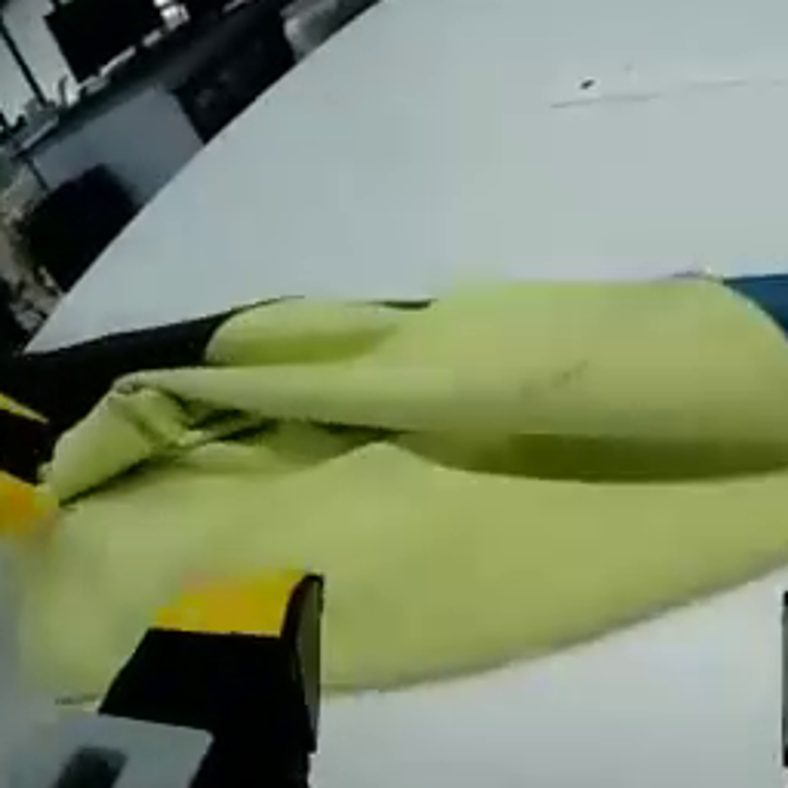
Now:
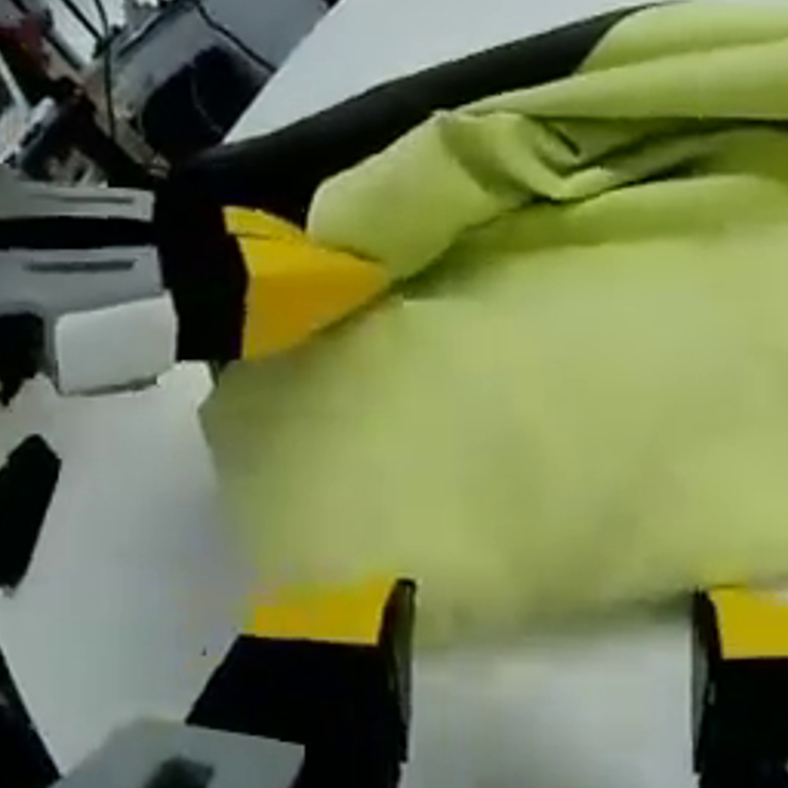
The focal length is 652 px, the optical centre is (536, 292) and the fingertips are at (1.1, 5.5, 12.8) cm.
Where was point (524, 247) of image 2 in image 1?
[165, 470]
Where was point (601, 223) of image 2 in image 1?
[206, 462]
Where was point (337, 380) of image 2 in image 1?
[59, 546]
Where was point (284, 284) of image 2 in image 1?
out of view
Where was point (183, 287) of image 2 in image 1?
out of view
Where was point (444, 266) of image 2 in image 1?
[118, 479]
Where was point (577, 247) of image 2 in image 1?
[188, 476]
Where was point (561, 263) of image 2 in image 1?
[182, 486]
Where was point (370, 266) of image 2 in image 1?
[46, 490]
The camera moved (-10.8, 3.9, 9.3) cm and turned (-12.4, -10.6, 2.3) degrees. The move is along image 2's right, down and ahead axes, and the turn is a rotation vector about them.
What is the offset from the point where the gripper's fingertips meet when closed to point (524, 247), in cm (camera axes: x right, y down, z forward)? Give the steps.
In image 1: (165, 470)
Lens distortion: too large to triangulate
Depth by eye ≈ 19.1 cm
Right of the camera = (x - centre x) * depth / focal length = (524 - 536) * 19.1 / 652 = -0.4 cm
Down from the camera = (y - centre y) * depth / focal length = (247 - 292) * 19.1 / 652 = -1.3 cm
Offset = (right, down, depth) - fingertips = (-0.4, -1.3, 19.1) - (1.1, 5.5, 12.8) = (-1.5, -6.8, 6.3) cm
Between the fingers? no
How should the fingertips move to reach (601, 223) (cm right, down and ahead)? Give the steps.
In image 1: (206, 462)
Lens distortion: too large to triangulate
Depth by eye ≈ 17.9 cm
Right of the camera = (x - centre x) * depth / focal length = (601 - 536) * 17.9 / 652 = 1.8 cm
Down from the camera = (y - centre y) * depth / focal length = (223 - 292) * 17.9 / 652 = -1.9 cm
Offset = (right, down, depth) - fingertips = (1.8, -1.9, 17.9) - (1.1, 5.5, 12.8) = (0.7, -7.4, 5.1) cm
Between the fingers? no
